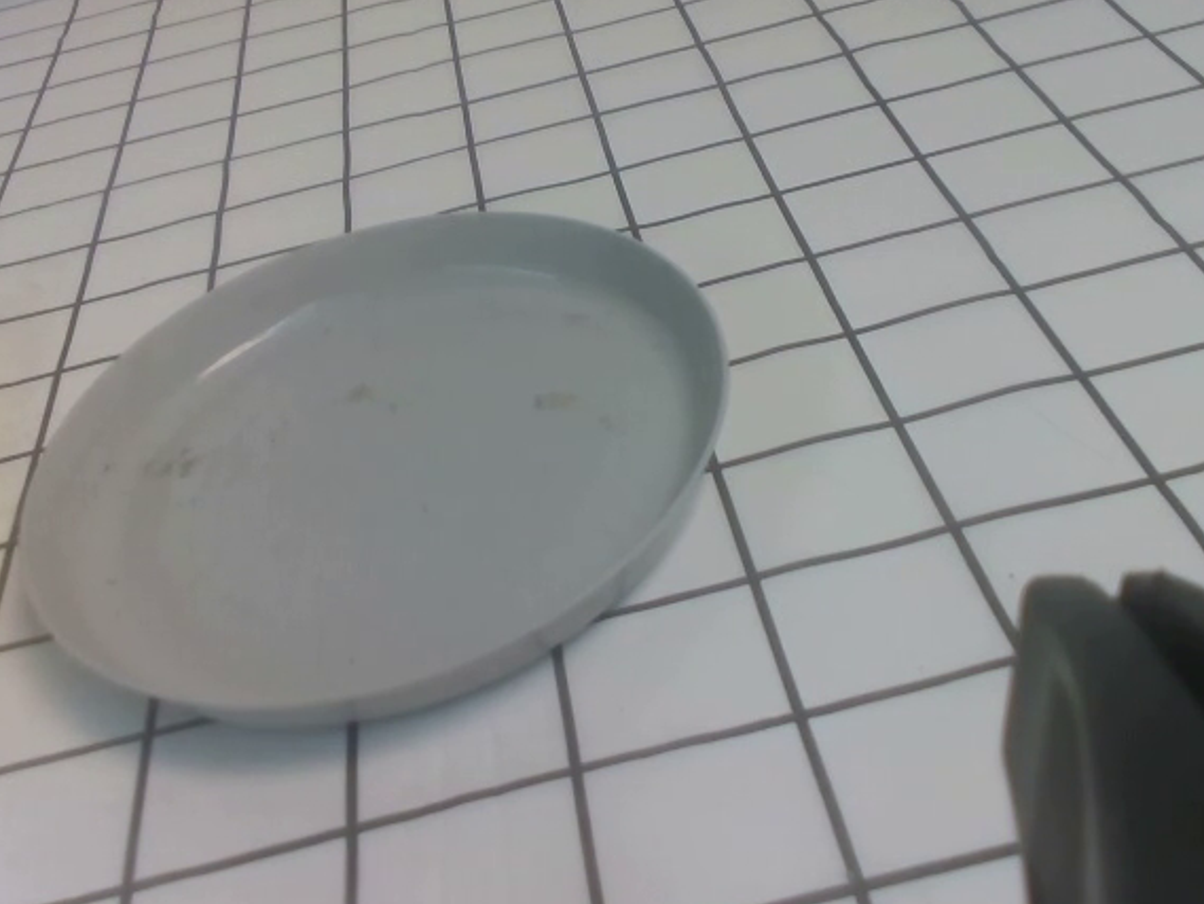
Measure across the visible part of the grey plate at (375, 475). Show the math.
Physical size: about 18.7 cm
Edge pixels: (26, 590), (724, 357)
Apparent size = sqrt((724 - 26)^2 + (590 - 357)^2) = 736 px
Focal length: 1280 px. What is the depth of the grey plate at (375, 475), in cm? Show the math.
Distance = focal length * physical size / apparent size = 1280 * 18.7 / 736 = 32.5 cm
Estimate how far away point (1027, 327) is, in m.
0.354
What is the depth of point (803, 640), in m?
0.289
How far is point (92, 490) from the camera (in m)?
0.362
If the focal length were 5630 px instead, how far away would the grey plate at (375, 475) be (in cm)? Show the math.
Distance = focal length * physical size / apparent size = 5630 * 18.7 / 736 = 143.0 cm
